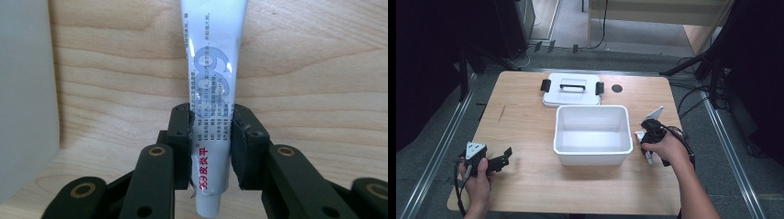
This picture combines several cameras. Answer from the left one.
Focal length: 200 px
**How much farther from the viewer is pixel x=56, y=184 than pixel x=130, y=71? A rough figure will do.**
around 33 millimetres

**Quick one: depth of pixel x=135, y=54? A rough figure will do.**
around 106 millimetres

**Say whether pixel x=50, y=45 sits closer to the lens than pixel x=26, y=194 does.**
yes

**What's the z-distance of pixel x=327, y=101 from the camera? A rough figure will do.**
around 110 millimetres

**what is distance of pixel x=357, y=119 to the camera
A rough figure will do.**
around 113 millimetres

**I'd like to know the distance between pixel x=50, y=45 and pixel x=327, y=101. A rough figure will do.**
around 153 millimetres

